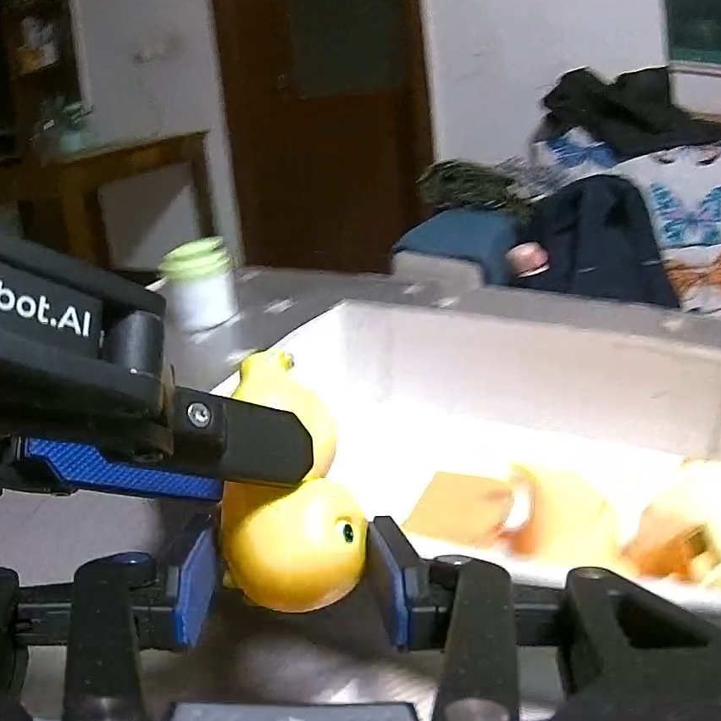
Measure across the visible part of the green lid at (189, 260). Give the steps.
Real span ≈ 6.6 cm
Endpoints: (159, 266), (227, 253)
Span in pixels = √((227 - 159)² + (266 - 253)²) = 69 px
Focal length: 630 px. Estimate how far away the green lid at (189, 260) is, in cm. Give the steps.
Depth = focal length · real span / span in pixels = 630 · 6.6 / 69 = 60.3 cm
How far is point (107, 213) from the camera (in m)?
2.835
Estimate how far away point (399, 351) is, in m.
0.378
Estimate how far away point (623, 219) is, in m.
1.160
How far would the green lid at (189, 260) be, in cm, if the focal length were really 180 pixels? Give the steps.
Depth = focal length · real span / span in pixels = 180 · 6.6 / 69 = 17.2 cm
